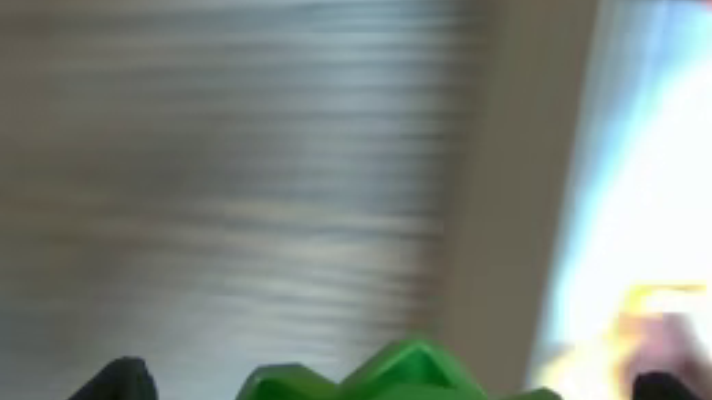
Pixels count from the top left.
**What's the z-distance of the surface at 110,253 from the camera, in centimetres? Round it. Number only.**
27

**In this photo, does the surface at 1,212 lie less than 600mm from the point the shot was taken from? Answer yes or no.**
yes

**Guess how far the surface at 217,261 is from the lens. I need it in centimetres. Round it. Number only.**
27

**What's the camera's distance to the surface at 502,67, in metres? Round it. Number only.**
0.24

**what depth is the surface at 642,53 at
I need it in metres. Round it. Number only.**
0.21

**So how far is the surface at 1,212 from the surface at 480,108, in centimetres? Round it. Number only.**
14

